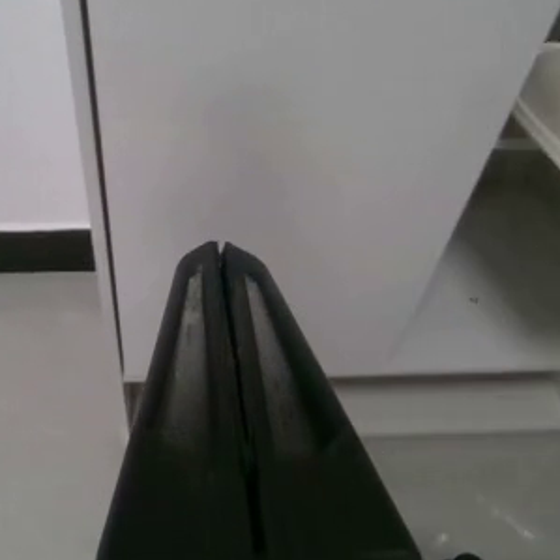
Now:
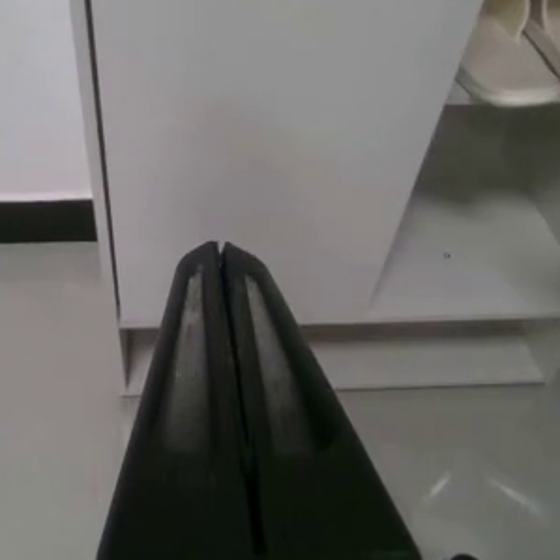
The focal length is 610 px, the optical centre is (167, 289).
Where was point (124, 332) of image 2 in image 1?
[127, 384]
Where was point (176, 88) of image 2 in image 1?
[186, 141]
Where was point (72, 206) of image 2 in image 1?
[72, 237]
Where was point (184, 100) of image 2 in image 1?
[194, 153]
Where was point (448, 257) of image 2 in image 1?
[477, 301]
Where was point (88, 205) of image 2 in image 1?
[87, 232]
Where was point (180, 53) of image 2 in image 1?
[190, 103]
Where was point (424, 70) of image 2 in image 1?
[466, 120]
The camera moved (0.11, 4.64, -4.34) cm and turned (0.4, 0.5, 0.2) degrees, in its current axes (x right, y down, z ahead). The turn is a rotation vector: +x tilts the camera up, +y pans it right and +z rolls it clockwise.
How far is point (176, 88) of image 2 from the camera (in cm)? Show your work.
In image 1: (186, 141)
Lens distortion: small
Corrected for the turn = (186, 141) rotated by (-0.4, -0.5, -0.2) degrees = (180, 145)
Shift in y = 145 - 88 = 57 px
Pixels from centre = 145 - 289 = -144 px
Depth = (focal length * move down - pixels from centre * move ahead) / shift = (610 * 4.64 - (-144) * (-4.34)) / 57 = (2830.4 - 624.96) / 57 = 2205.44 / 57 = 38.7 cm
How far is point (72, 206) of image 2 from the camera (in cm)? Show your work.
In image 1: (72, 237)
Lens distortion: small
Corrected for the turn = (72, 237) rotated by (-0.4, -0.5, -0.2) degrees = (66, 242)
Shift in y = 242 - 206 = 36 px
Pixels from centre = 242 - 289 = -47 px
Depth = (focal length * move down - pixels from centre * move ahead) / shift = (610 * 4.64 - (-47) * (-4.34)) / 36 = (2830.4 - 203.98) / 36 = 2626.42 / 36 = 73.0 cm
